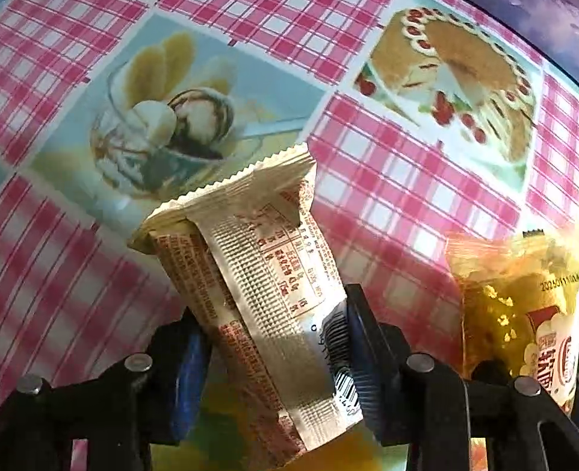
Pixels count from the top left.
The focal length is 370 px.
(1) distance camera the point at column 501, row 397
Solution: 0.072m
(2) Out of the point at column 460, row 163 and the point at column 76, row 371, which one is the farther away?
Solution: The point at column 460, row 163
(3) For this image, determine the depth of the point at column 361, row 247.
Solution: 0.163m
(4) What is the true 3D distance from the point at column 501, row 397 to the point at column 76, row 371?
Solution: 0.160m
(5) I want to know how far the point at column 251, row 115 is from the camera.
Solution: 0.170m
